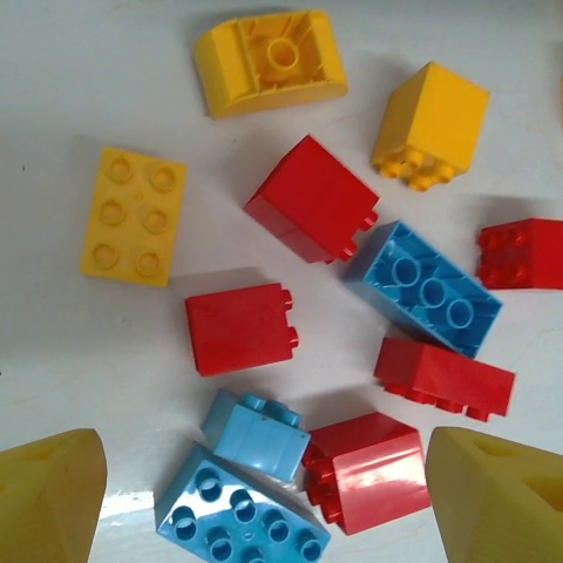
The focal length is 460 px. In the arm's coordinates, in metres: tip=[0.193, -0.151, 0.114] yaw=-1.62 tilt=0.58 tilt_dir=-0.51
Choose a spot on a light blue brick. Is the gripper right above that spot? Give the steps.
Light blue brick: pixel (250, 431)
Spot straight below the gripper: (195, 381)
Offset right in the picture ≈ 0.015 m
Offset up in the picture ≈ -0.014 m
Picture right, in the arm's axes = (cos(yaw), sin(yaw)) = (cos(-1.62), sin(-1.62)) = (-0.049, -0.999)
Picture up, in the arm's axes = (-sin(yaw), cos(yaw)) = (0.999, -0.049)
Move = offset right × picture right + offset up × picture up = 0.015 × (-0.049, -0.999) + (-0.014) × (0.999, -0.049) = (-0.015, -0.014) m
Target = tip + move = (0.193, -0.151) + (-0.015, -0.014) = (0.178, -0.165) m
Length of the move = √((-0.015)² + (-0.014)²) = 0.021 m
Lined up (within 0.02 m)? 0.021 ≥ 0.02, so no
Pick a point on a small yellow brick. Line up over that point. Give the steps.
Small yellow brick: pixel (435, 112)
Spot straight below the gripper: (195, 381)
Offset right in the picture ≈ 0.096 m
Offset up in the picture ≈ 0.111 m
Picture right, in the arm's axes = (cos(yaw), sin(yaw)) = (cos(-1.62), sin(-1.62)) = (-0.049, -0.999)
Picture up, in the arm's axes = (-sin(yaw), cos(yaw)) = (0.999, -0.049)
Move = offset right × picture right + offset up × picture up = 0.096 × (-0.049, -0.999) + 0.111 × (0.999, -0.049) = (0.106, -0.101) m
Target = tip + move = (0.193, -0.151) + (0.106, -0.101) = (0.299, -0.252) m
Length of the move = √(0.106² + (-0.101)²) = 0.146 m
Already lined up (within 0.02 m)? 0.146 ≥ 0.02, so no
